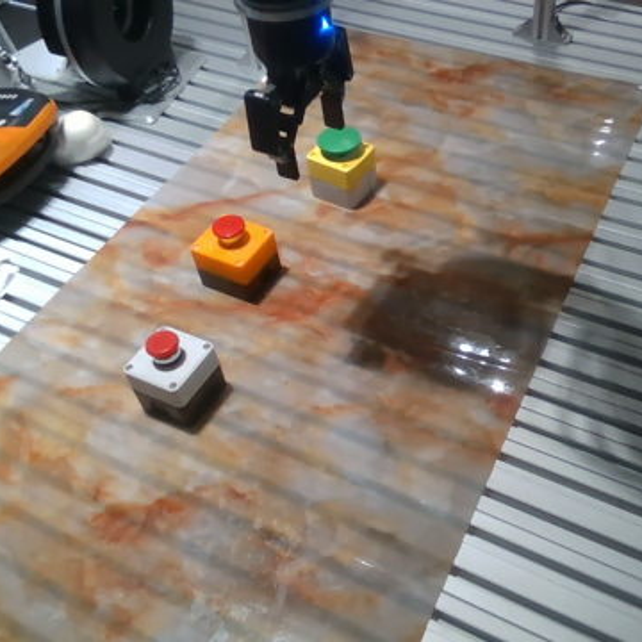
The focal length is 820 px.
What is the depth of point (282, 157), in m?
0.782
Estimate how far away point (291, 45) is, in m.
0.712
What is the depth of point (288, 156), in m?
0.786
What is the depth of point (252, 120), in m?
0.743
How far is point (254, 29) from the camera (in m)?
0.717
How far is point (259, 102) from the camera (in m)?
0.727
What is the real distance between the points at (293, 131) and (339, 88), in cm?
8.6
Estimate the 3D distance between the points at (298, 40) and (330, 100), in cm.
13.1
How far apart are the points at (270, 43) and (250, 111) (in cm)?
6.2
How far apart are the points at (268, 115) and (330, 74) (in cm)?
9.6
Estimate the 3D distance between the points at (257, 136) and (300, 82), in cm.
6.3
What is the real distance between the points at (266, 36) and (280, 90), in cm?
4.9
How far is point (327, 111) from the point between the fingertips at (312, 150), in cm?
4.7
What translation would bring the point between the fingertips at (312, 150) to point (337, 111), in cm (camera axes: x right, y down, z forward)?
2.5, -4.2, 0.6
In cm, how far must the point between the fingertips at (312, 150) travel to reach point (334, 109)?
4.9
